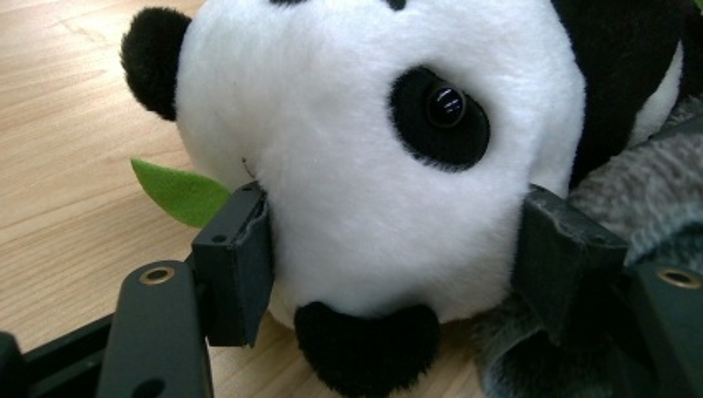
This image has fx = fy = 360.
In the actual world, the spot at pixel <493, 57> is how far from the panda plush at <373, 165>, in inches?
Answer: roughly 1.3 in
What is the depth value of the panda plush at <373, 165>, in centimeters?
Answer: roughly 7.1 cm
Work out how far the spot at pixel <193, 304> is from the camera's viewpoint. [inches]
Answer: roughly 2.4 in
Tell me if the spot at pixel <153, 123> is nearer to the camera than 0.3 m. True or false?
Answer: true
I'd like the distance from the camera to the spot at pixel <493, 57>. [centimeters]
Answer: roughly 7.2 cm
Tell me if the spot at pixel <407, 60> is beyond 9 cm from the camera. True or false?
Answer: false
